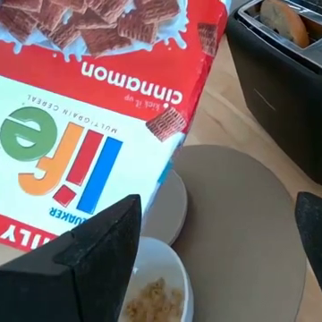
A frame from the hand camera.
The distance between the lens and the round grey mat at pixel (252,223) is 0.373 metres.
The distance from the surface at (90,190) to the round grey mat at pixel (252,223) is 0.229 metres.
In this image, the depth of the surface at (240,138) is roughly 0.478 metres.
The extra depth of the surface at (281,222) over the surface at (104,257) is 0.282 metres.
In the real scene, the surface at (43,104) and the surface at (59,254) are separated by 0.215 metres, point to point.
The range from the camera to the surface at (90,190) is 0.241 metres.
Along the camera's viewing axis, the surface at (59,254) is 0.066 metres out.
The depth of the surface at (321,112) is 0.260 metres.
